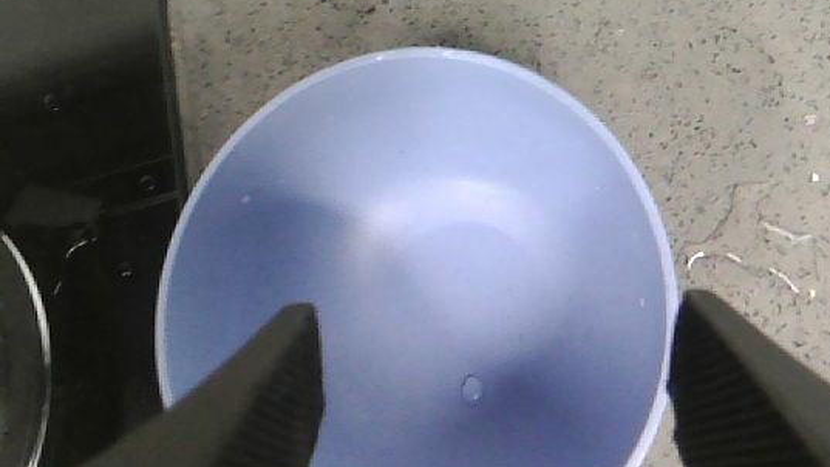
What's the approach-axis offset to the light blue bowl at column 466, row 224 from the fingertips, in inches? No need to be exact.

Roughly 6 inches.

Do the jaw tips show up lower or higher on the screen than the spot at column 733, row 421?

Higher.

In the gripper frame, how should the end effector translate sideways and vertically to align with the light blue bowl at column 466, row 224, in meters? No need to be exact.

Left by 0.01 meters, down by 0.05 meters.

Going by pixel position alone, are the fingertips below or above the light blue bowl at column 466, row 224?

Below.

